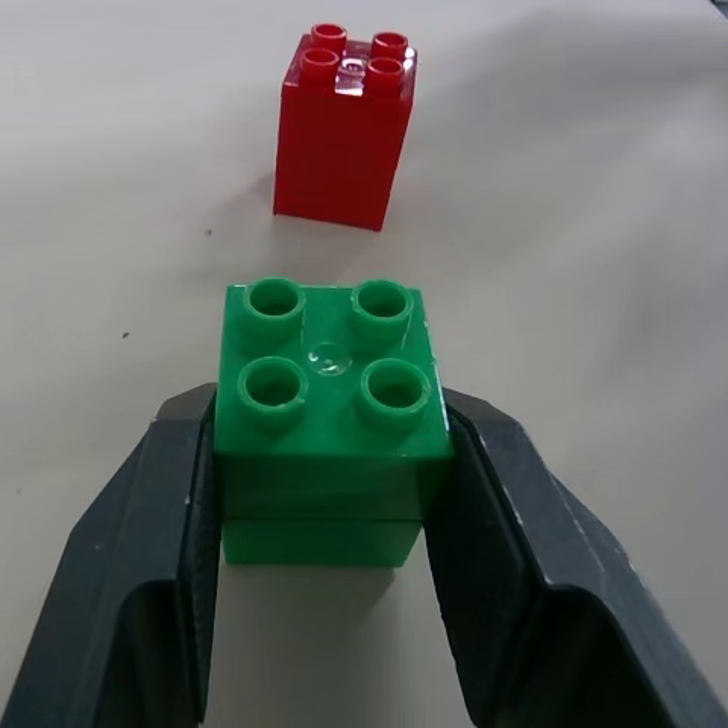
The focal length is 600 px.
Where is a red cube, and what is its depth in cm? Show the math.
Location: (348, 90)
Endpoints: (326, 220), (356, 42)
Size in pixels = sqrt((356 - 326)^2 + (220 - 42)^2) = 181 px
Actual size: about 4.8 cm
Depth = focal length * actual size / size in pixels = 600 * 4.8 / 181 = 15.9 cm
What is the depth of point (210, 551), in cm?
7.1
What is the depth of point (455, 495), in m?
0.074
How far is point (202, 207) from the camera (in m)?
0.177
